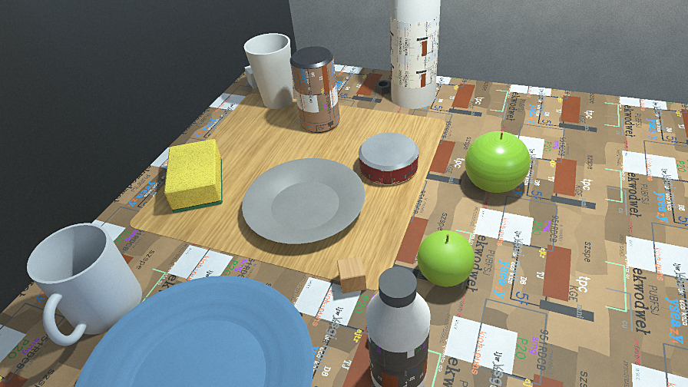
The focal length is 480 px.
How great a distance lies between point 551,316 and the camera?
50.8cm

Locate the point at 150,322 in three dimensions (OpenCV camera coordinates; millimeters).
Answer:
(-213, 142, 530)

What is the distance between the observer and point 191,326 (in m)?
0.531

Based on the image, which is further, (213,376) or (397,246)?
(397,246)

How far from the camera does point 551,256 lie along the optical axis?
56.5 centimetres

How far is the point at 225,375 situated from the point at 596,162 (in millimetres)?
561

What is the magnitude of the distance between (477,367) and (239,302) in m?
0.263

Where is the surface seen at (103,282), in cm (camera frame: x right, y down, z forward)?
(-25.2, 9.4, 50.4)

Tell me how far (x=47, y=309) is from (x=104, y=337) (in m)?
0.068

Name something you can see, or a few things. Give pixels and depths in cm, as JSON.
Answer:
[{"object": "cup", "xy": [272, 68], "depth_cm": 78.4}, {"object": "plate", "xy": [303, 200], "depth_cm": 66.3}, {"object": "mug", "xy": [87, 290], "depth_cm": 49.4}, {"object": "bottle", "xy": [398, 331], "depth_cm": 38.4}]

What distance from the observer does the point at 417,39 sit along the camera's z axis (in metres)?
0.729

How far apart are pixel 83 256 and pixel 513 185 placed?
0.530 m

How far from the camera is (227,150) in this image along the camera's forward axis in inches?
30.26

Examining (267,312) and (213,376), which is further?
(267,312)

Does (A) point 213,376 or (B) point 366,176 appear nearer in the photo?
(A) point 213,376

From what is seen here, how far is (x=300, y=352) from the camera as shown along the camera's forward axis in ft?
1.588

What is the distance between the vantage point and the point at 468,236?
0.597 meters

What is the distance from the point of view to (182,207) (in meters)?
0.667
